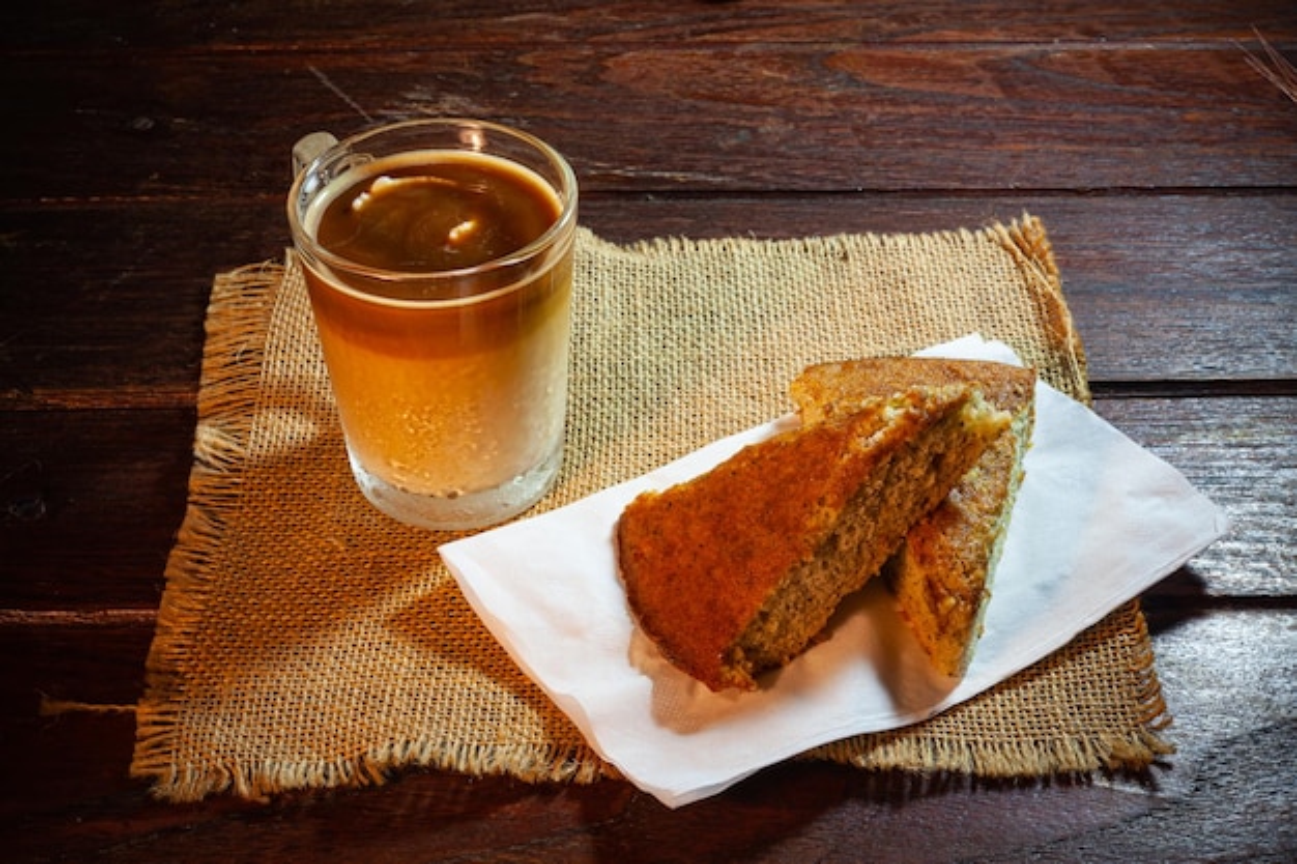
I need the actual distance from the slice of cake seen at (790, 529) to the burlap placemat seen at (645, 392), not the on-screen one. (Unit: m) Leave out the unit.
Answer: 0.124
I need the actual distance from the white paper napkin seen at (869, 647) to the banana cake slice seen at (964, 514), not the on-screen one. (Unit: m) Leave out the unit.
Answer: 0.045
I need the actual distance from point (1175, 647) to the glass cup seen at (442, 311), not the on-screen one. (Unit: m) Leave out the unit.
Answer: 0.225
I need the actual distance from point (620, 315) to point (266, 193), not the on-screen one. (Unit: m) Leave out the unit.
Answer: 0.143
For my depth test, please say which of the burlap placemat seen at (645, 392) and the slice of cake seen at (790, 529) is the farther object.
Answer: burlap placemat
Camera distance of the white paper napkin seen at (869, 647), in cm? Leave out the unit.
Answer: 57.8
